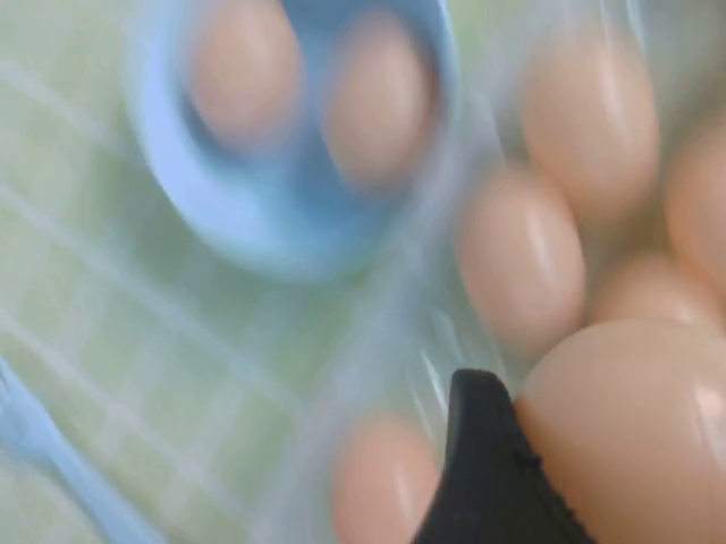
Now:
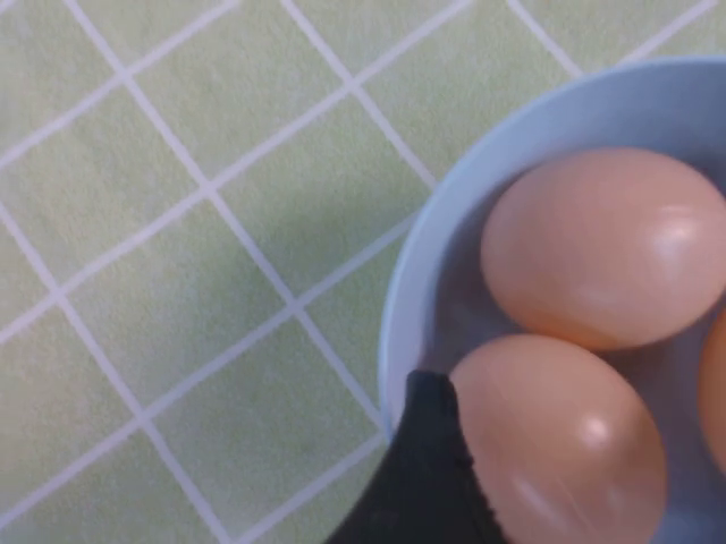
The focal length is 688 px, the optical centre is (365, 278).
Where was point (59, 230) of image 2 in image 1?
[46, 202]
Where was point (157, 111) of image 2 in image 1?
[72, 115]
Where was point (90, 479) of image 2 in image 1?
[110, 322]
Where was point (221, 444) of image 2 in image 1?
[169, 276]
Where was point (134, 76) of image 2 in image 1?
[53, 101]
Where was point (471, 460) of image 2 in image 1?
on the gripper
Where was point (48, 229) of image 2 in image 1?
[41, 204]
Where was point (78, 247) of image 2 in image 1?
[59, 206]
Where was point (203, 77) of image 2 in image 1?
[89, 84]
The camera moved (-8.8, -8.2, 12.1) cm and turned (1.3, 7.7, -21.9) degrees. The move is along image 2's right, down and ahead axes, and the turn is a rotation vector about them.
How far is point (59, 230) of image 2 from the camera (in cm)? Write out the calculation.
In image 1: (46, 202)
Lens distortion: small
With the camera's turn undone = (46, 202) rotated by (-1.3, -7.7, 21.9) degrees = (-17, 73)
Disparity in y = 73 - 230 = -157 px
Pixels from centre = 73 - 278 = -205 px
Depth = (focal length * move down - pixels from centre * move ahead) / disparity = (688 * (-8.2) - (-205) * 12.1) / (-157) = (-5641.6 - (-2480.5)) / (-157) = -3161.1 / (-157) = 20.1 cm
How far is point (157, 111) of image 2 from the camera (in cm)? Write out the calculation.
In image 1: (72, 115)
Lens distortion: small
With the camera's turn undone = (72, 115) rotated by (-1.3, -7.7, 21.9) degrees = (47, 1)
Disparity in x = 47 - 157 = -110 px
Pixels from centre = 47 - 365 = -318 px
Depth = (focal length * move right - pixels from centre * move ahead) / disparity = (688 * (-8.8) - (-318) * 12.1) / (-110) = (-6054.4 - (-3847.8)) / (-110) = -2206.6 / (-110) = 20.1 cm
